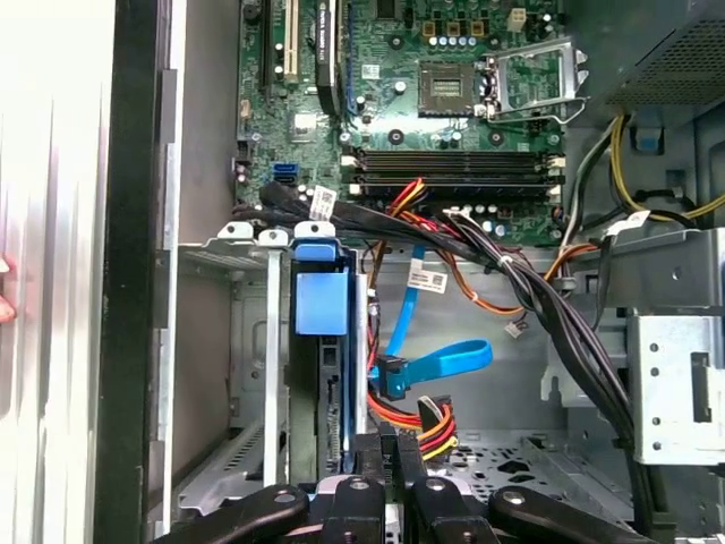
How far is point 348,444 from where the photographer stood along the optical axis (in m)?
0.194

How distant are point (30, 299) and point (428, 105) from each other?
0.345 metres

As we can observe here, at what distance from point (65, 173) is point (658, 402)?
42.1 centimetres

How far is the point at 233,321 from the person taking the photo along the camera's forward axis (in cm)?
34.2

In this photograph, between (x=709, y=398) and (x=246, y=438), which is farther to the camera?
(x=246, y=438)

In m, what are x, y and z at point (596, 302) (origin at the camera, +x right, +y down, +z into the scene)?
(0.134, 0.014, 0.254)

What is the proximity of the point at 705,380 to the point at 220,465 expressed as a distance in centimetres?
23.1

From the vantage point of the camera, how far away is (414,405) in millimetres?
340

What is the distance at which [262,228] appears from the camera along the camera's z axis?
0.322 metres

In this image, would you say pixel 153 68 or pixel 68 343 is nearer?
pixel 153 68

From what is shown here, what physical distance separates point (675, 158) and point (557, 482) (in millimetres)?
260

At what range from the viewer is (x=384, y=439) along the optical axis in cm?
15.6

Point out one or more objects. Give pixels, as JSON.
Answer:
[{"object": "red-yellow wires", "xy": [421, 417]}, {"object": "blue cable", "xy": [444, 362]}]

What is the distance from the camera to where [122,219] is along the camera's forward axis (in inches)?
6.95

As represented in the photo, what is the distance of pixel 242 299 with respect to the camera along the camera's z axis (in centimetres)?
34.4

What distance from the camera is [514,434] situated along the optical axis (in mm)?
338

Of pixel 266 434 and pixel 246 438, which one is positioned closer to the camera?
pixel 266 434

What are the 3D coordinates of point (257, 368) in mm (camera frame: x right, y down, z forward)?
(-78, 70, 340)
